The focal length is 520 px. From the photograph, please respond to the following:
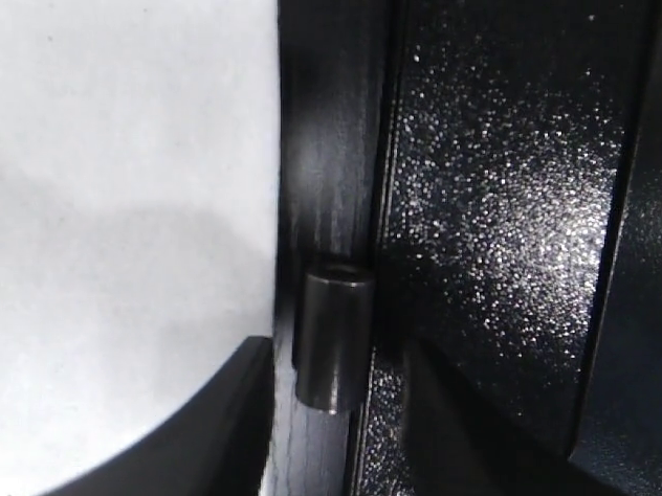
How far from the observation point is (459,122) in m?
0.12

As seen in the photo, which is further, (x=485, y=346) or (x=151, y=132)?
(x=485, y=346)

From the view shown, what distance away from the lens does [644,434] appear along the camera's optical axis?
0.508ft

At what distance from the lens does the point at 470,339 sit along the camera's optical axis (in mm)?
136

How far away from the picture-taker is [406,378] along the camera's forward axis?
0.11 meters

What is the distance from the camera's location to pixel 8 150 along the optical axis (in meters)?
0.11

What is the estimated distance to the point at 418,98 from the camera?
0.12 metres

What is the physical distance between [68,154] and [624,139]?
132 millimetres

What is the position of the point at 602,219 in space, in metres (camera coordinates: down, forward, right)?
(-0.008, 0.136, 0.071)

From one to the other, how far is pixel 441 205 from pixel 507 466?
6.8 centimetres

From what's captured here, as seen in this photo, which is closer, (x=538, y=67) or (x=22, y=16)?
(x=22, y=16)

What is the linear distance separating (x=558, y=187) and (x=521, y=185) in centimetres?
1.1

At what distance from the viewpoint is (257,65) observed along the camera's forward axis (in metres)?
0.11

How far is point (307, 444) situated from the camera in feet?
0.44

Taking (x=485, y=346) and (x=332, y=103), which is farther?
(x=485, y=346)

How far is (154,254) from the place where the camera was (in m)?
0.12

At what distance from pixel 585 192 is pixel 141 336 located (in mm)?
114

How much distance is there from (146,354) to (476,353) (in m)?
0.08

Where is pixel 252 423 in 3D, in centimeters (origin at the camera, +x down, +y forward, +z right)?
(3.1, 9.3, -1.4)

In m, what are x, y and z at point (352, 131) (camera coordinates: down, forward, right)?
(-0.027, 0.118, 0.005)
